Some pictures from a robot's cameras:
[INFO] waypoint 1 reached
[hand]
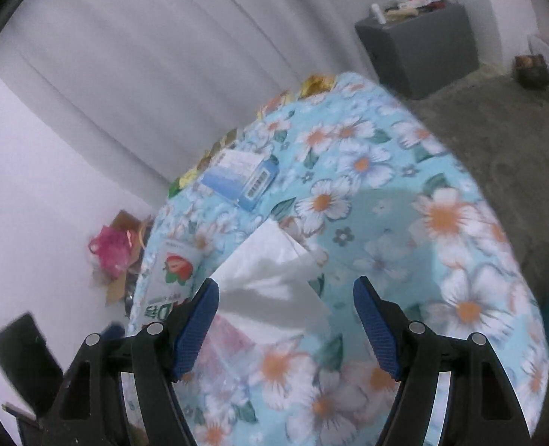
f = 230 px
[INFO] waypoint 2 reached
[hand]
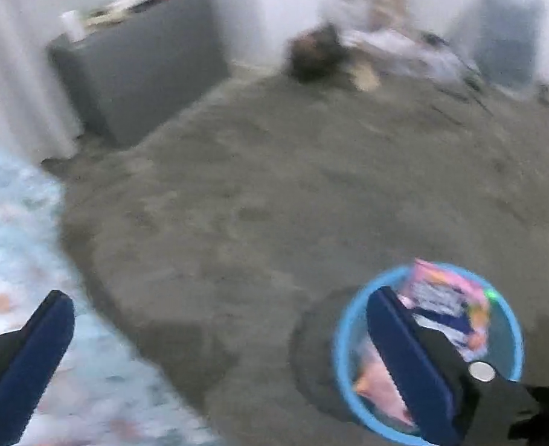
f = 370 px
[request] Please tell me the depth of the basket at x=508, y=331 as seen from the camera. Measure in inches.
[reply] 16.0 in
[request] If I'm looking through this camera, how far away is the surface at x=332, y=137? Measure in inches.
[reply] 41.0 in
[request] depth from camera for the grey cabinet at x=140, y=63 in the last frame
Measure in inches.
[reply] 40.6 in
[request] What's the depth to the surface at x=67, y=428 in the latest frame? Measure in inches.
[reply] 6.3 in
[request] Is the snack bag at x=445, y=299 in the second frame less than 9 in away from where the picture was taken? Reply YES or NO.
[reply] NO
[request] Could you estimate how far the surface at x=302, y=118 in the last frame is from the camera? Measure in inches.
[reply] 44.2 in
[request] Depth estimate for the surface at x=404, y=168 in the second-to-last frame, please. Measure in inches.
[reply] 7.4 in
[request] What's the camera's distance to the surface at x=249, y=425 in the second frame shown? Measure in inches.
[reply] 22.5 in
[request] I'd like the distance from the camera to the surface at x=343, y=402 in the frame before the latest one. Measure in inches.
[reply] 4.7 in
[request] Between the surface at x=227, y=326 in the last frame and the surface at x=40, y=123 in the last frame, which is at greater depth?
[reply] the surface at x=40, y=123 in the last frame
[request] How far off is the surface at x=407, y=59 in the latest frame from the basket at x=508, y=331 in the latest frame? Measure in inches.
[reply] 40.8 in
